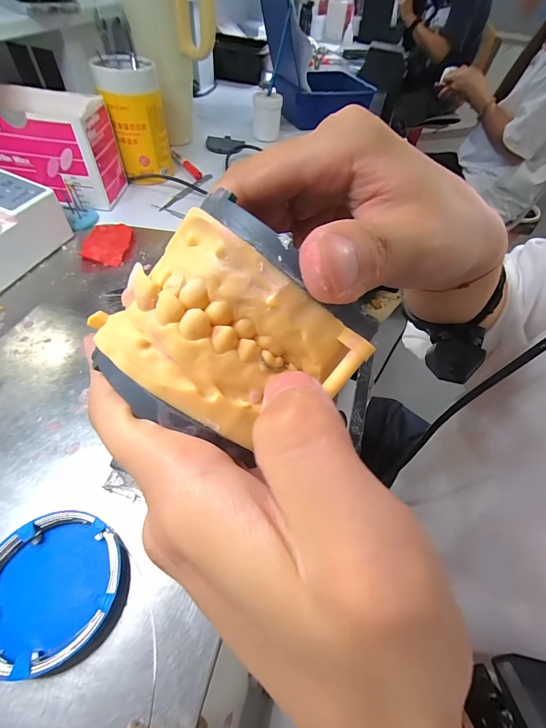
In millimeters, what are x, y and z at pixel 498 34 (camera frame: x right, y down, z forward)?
(1124, -1639, 1575)

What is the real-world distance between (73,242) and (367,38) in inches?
67.47

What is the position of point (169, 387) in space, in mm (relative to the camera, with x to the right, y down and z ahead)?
(-30, 7, 91)

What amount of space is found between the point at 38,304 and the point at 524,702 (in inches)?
17.32

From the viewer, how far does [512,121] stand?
892 mm

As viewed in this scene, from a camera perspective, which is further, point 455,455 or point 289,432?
point 455,455

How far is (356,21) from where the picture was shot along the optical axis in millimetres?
1258

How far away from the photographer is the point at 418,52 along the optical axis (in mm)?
1561

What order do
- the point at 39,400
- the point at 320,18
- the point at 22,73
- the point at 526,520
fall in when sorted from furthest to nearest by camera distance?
1. the point at 320,18
2. the point at 22,73
3. the point at 39,400
4. the point at 526,520

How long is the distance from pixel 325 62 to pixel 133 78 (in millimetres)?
904

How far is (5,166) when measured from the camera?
0.393 meters

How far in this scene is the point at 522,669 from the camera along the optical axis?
4.68 inches

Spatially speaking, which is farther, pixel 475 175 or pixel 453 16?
pixel 453 16

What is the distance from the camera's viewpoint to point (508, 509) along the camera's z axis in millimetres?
218

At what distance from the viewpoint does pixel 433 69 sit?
156.9 centimetres

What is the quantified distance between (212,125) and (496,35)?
192.3 centimetres

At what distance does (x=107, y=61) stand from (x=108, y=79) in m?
0.040

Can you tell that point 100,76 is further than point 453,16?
No

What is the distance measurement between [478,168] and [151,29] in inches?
42.72

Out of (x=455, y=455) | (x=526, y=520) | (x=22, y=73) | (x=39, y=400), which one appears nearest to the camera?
(x=526, y=520)

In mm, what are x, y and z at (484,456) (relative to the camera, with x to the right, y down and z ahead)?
(177, 77, 266)

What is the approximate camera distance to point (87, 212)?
420 millimetres

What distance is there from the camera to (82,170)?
39.8 cm
